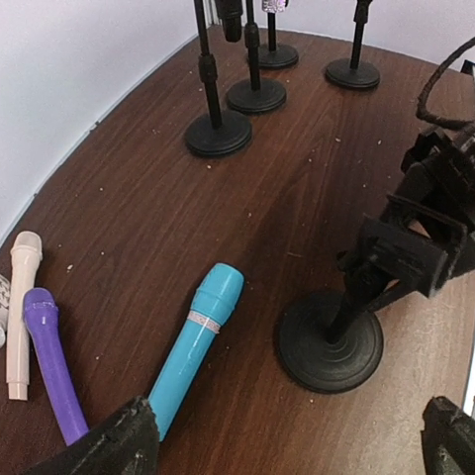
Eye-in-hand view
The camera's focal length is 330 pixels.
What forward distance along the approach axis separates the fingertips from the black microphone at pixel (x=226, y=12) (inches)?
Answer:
About 13.3 inches.
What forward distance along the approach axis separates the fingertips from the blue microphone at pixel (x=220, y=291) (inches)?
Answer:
About 8.9 inches.
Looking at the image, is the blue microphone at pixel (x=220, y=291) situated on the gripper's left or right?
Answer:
Left.
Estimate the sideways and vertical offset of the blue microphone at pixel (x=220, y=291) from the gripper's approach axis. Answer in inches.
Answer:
Left 2.8 inches / down 3.7 inches.
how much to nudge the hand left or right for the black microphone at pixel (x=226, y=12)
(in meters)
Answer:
Left 0.075 meters.
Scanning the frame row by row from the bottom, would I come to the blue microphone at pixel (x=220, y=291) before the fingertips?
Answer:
No.
